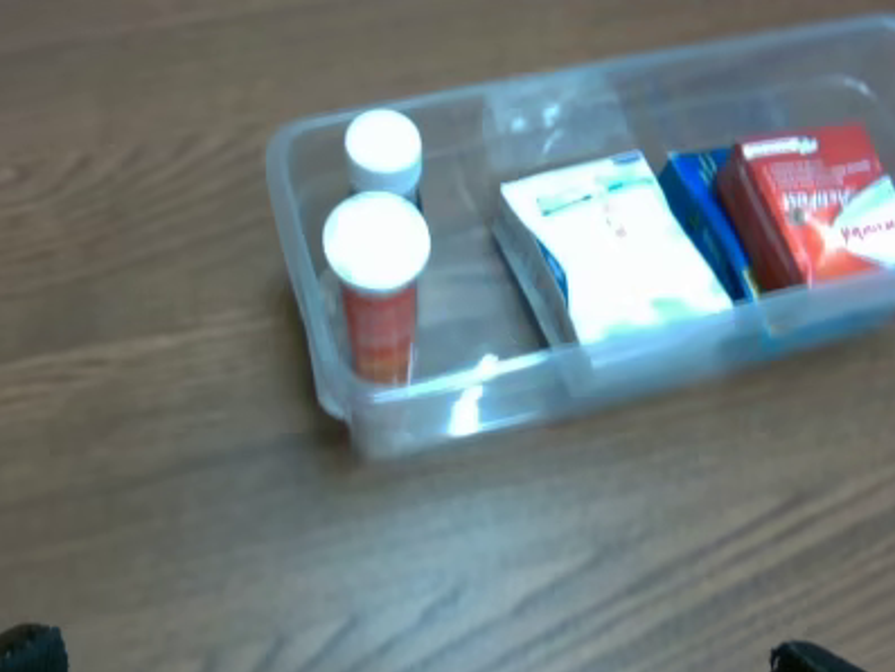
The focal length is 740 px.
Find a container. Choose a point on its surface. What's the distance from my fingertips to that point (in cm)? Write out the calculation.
Where the fingertips would meet: at (406, 667), depth ≈ 9.5 cm
Container: at (684, 100), depth ≈ 35.3 cm
Forward = object depth - fingertip depth = 35.3 - 9.5 = 25.8 cm
Right of the fingertips ≈ 13.2 cm
Down from the fingertips ≈ -18.3 cm
Total distance = √(forward² + right² + down²) = √(25.8² + 13.2² + (-18.3)²) = 34.3 cm
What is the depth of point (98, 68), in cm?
43.3
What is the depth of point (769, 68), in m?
0.350
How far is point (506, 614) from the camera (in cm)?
32.8
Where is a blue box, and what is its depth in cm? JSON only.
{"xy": [688, 177], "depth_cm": 38.4}
